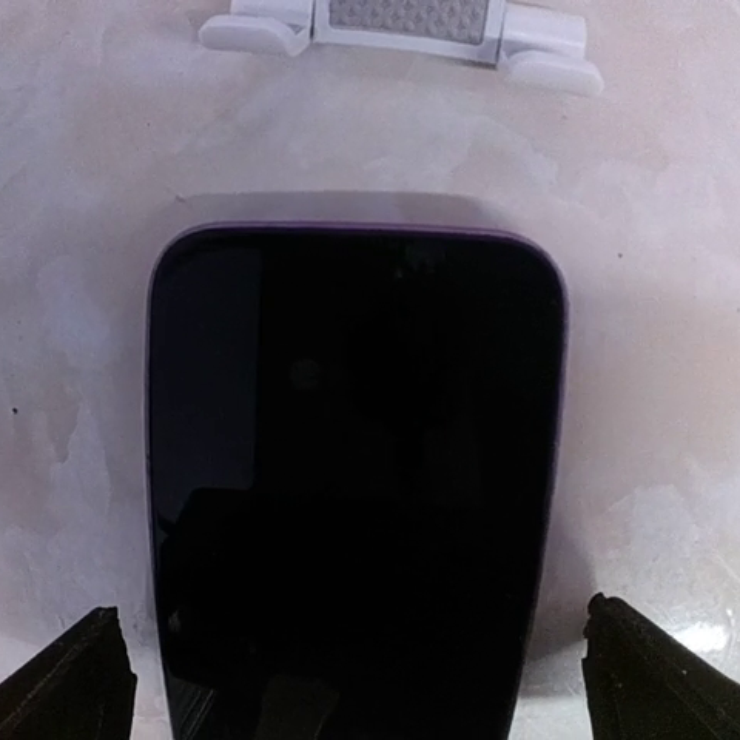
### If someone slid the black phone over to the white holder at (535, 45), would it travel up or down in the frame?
up

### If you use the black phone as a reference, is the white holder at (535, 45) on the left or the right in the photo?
right

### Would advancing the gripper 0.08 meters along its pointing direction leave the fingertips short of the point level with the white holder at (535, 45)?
no

